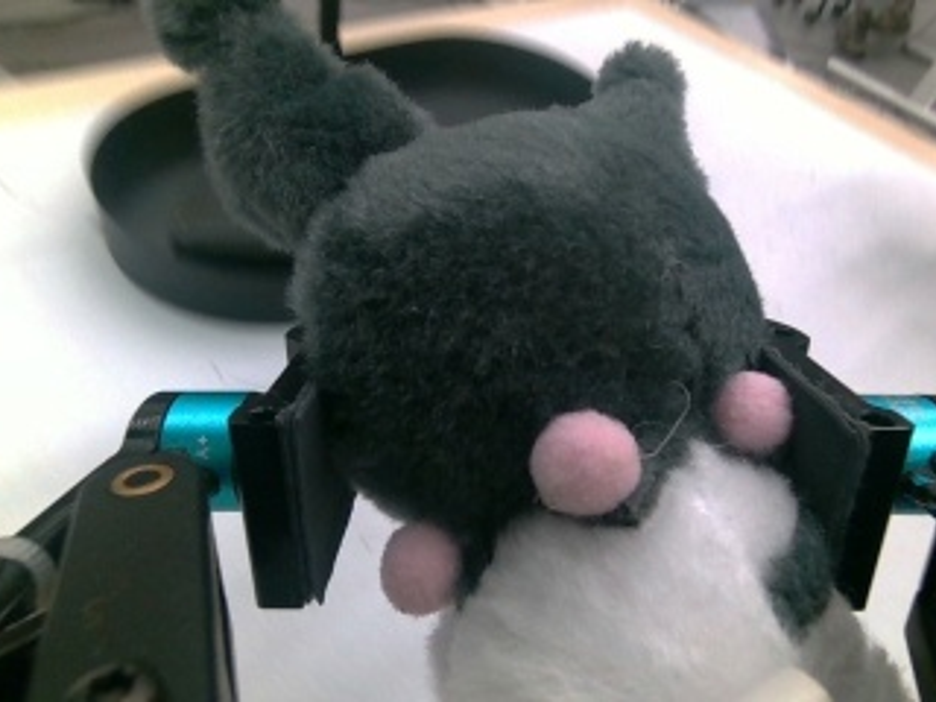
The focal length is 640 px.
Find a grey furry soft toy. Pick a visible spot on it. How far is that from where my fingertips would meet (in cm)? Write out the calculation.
Where the fingertips would meet: pixel (537, 393), depth ≈ 11.4 cm
Grey furry soft toy: pixel (527, 302), depth ≈ 7.4 cm
Forward = object depth − fingertip depth = 7.4 − 11.4 = -4.0 cm
Right of the fingertips ≈ -0.4 cm
Down from the fingertips ≈ -1.3 cm
Distance = √(forward² + right² + down²) = √((-4.0)² + (-0.4)² + (-1.3)²) = 4.2 cm
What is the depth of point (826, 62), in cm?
253.6
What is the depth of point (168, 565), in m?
0.06
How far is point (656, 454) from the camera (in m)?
0.07
